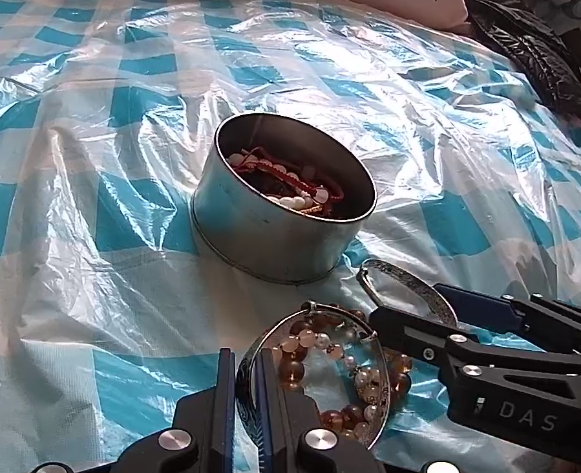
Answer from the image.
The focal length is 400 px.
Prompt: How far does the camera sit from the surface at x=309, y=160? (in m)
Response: 0.265

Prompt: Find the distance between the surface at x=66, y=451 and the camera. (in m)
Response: 0.101

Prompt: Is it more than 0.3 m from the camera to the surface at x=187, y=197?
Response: nope

